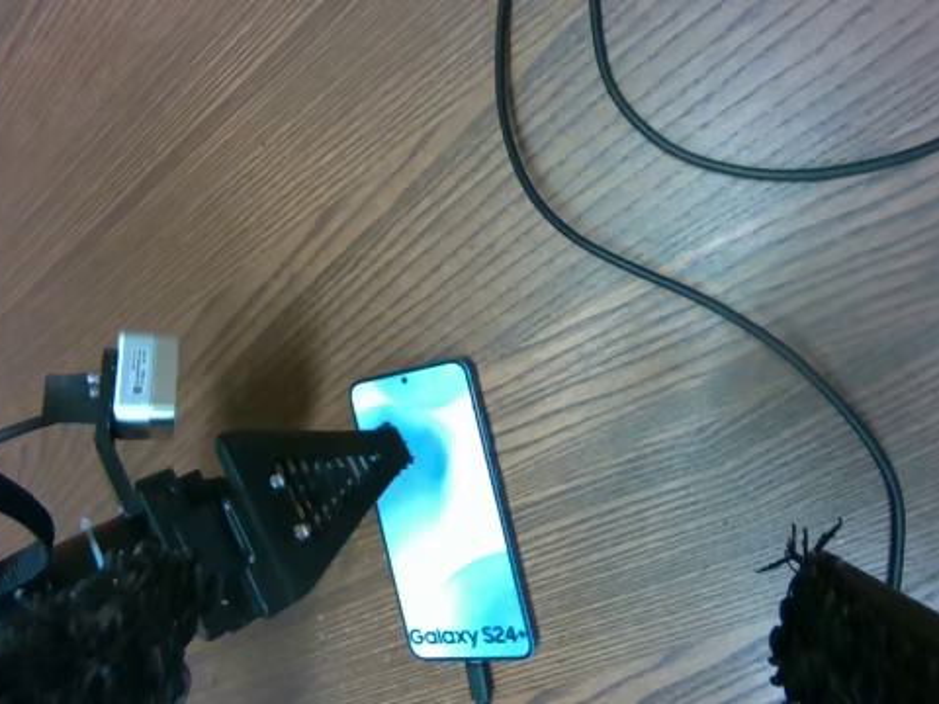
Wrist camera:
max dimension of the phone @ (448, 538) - 158 mm
